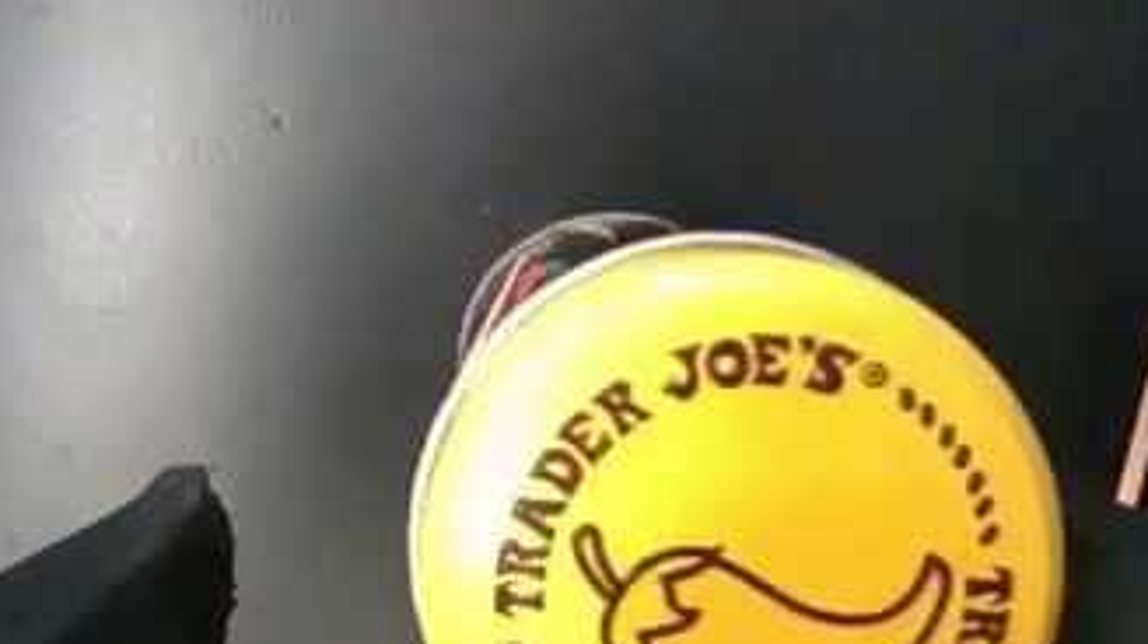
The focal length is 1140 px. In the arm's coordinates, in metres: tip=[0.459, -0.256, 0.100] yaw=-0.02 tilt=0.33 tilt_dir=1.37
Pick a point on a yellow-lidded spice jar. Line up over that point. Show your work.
Yellow-lidded spice jar: pixel (733, 579)
Spot straight below the gripper: (605, 527)
Gap right in the image ≈ 0.005 m
Gap up in the image ≈ 0.002 m
Image right, in the arm's axes = (cos(yaw), sin(yaw)) = (cos(-0.02), sin(-0.02)) = (1.000, -0.020)
Image up, in the arm's axes = (-sin(yaw), cos(yaw)) = (0.020, 1.000)
Move = gap right · image right + gap up · image up = 0.005 · (1.000, -0.020) + 0.002 · (0.020, 1.000) = (0.005, 0.002) m
Target = tip + move = (0.459, -0.256) + (0.005, 0.002) = (0.464, -0.254) m
Distance to move = √(0.005² + 0.002²) = 0.005 m
Lined up before moving (within 0.02 m)? 0.005 < 0.02, so yes
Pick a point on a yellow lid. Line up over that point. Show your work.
Yellow lid: pixel (1044, 617)
Spot straight below the gripper: (605, 527)
Gap right in the image ≈ 0.028 m
Gap up in the image ≈ -0.001 m
Image right, in the arm's axes = (cos(yaw), sin(yaw)) = (cos(-0.02), sin(-0.02)) = (1.000, -0.020)
Image up, in the arm's axes = (-sin(yaw), cos(yaw)) = (0.020, 1.000)
Move = gap right · image right + gap up · image up = 0.028 · (1.000, -0.020) + (-0.001) · (0.020, 1.000) = (0.028, -0.002) m
Target = tip + move = (0.459, -0.256) + (0.028, -0.002) = (0.487, -0.258) m
Distance to move = √(0.028² + (-0.002)²) = 0.028 m
Lined up before moving (within 0.02 m)? 0.028 ≥ 0.02, so no
